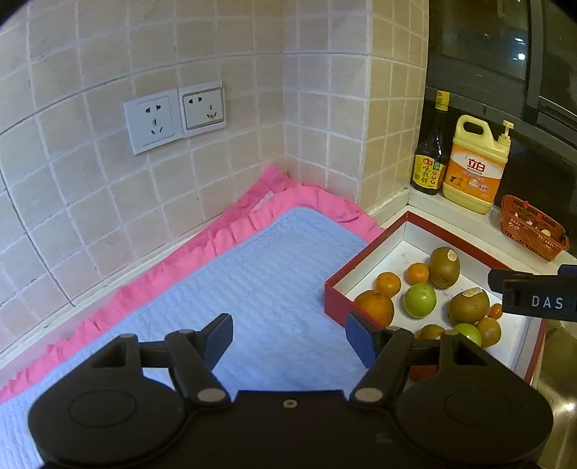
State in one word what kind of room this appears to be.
Kitchen

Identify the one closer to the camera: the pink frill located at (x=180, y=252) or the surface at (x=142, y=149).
the surface at (x=142, y=149)

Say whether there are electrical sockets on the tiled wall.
Yes, there are electrical sockets on the tiled wall.

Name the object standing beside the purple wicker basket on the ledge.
The basket is orange-brown; a plastic jug is beside it.

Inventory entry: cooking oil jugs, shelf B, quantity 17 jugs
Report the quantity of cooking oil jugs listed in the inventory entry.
17 jugs

